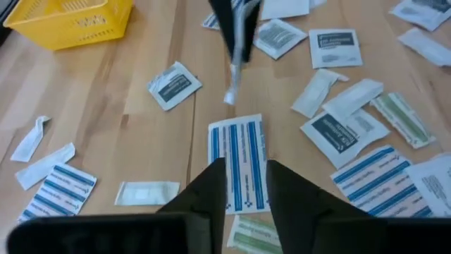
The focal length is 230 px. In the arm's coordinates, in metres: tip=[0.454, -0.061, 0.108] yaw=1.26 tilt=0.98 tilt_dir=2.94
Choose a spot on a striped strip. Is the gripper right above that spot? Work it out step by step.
Striped strip: at (239, 164)
Where the gripper would land: (258, 217)
Error right in the picture ≈ -0.014 m
Error up in the picture ≈ 0.046 m
Picture right, in the arm's axes = (cos(yaw), sin(yaw)) = (cos(1.26), sin(1.26)) = (0.306, 0.952)
Picture up, in the arm's axes = (-sin(yaw), cos(yaw)) = (-0.952, 0.306)
Move = error right * picture right + error up * picture up = -0.014 * (0.306, 0.952) + 0.046 * (-0.952, 0.306) = (-0.048, 0.001) m
New position = tip + move = (0.454, -0.061) + (-0.048, 0.001) = (0.406, -0.060) m
Distance to move = sqrt((-0.048)^2 + 0.001^2) = 0.048 m
Lined up (within 0.02 m)? 0.048 >= 0.02, so no
